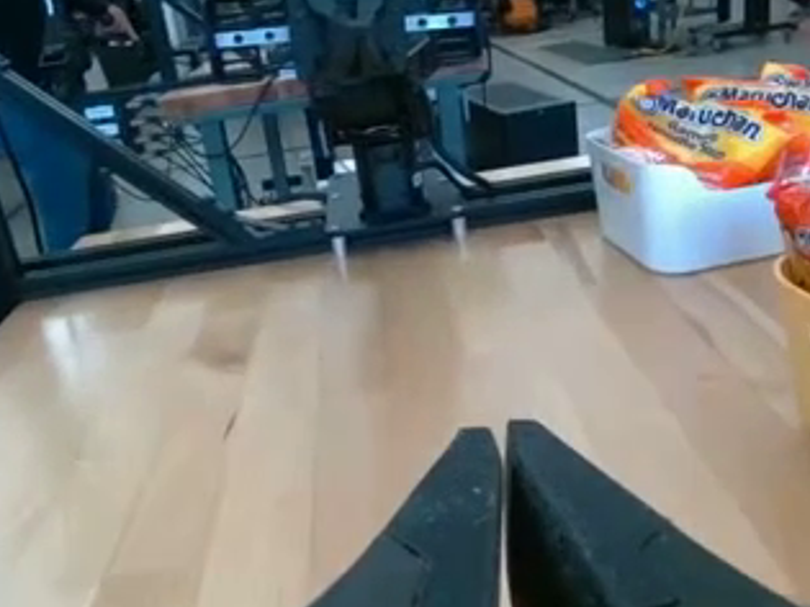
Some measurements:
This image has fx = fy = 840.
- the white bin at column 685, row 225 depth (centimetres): 56.9
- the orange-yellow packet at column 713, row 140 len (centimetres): 12.4
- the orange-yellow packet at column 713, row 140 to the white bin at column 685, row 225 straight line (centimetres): 6.2
